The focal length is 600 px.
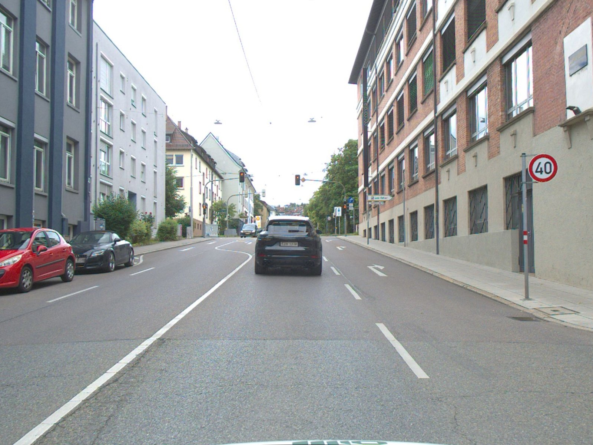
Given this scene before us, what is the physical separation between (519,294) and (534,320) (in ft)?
10.8

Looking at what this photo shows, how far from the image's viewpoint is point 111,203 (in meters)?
36.0

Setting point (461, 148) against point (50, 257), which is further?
point (461, 148)

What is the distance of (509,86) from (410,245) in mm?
16227

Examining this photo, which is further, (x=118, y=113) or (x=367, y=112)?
(x=367, y=112)

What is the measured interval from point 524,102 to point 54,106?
18949mm

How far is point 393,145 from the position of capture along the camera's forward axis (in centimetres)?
4043

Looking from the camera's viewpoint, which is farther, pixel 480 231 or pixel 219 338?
pixel 480 231

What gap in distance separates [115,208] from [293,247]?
2204 cm

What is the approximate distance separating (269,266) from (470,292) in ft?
18.1

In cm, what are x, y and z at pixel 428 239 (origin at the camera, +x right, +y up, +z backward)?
(669, -80, -3010)

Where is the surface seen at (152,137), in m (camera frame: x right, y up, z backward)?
(-12.99, 7.37, -54.32)

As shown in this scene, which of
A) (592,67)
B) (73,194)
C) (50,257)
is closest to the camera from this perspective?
(592,67)

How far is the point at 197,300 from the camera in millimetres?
11790

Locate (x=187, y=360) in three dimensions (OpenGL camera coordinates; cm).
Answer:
(-124, -150, -687)

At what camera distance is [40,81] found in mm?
24894

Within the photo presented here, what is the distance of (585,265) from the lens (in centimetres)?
1361

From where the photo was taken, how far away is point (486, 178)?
2071 centimetres

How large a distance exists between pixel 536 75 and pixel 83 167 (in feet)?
70.6

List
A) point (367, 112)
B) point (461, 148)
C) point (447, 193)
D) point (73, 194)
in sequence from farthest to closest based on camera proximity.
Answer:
point (367, 112), point (73, 194), point (447, 193), point (461, 148)

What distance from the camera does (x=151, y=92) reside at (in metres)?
54.1

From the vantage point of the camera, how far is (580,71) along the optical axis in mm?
13690

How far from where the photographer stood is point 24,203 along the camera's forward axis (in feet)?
74.3
